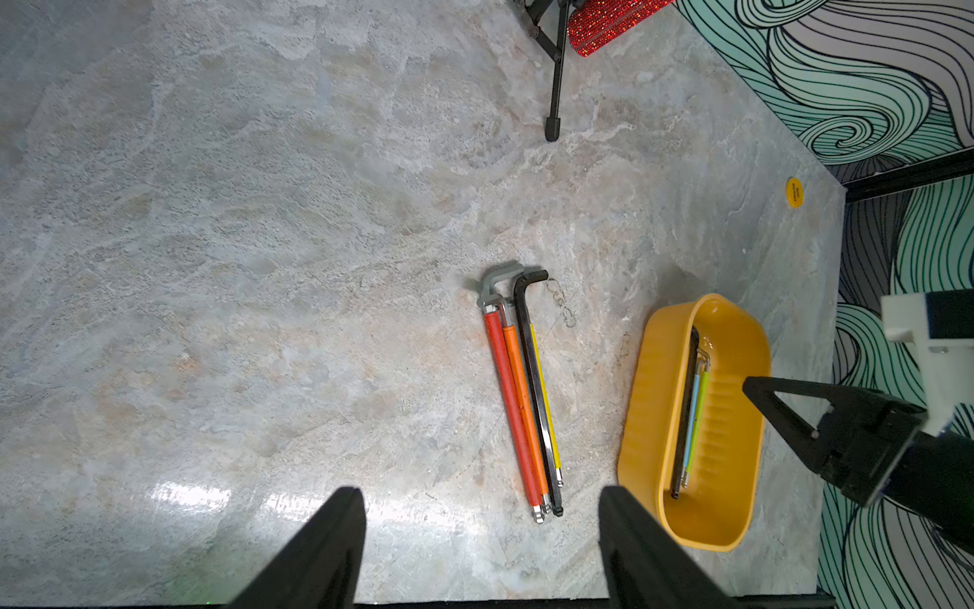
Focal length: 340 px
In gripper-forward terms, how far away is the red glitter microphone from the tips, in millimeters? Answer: ~333 mm
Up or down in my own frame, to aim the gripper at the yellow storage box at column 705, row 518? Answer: down
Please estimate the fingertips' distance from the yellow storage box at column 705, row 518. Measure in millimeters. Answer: ~430 mm
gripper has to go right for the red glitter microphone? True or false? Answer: true
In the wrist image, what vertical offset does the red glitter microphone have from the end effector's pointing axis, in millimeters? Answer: up: 158 mm
